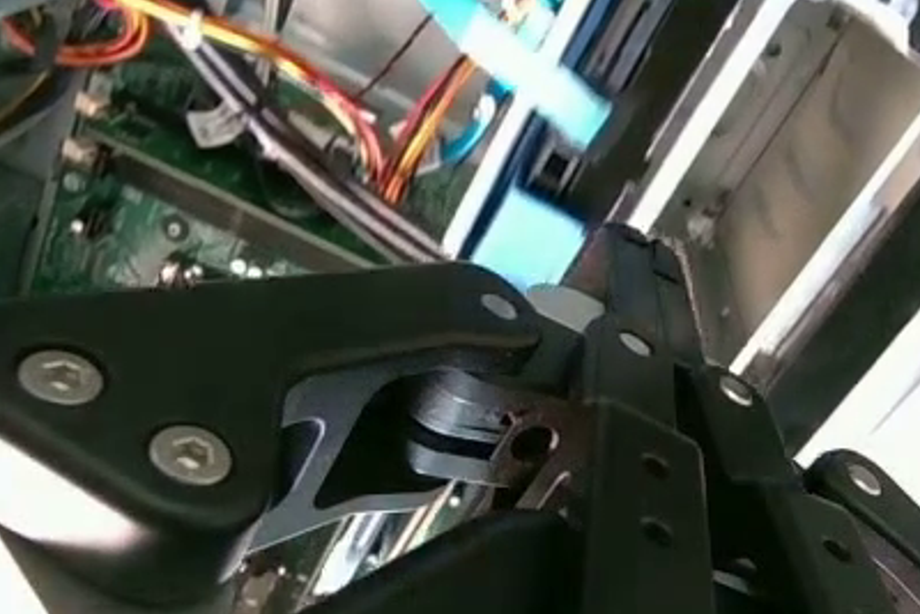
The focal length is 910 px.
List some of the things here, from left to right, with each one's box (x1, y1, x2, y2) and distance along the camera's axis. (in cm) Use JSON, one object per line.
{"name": "orange and red wire", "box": [0, 5, 150, 69], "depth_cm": 31.6}
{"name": "green circuit board", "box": [30, 60, 467, 292], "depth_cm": 37.6}
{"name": "orange and red wire", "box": [382, 57, 476, 205], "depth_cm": 30.1}

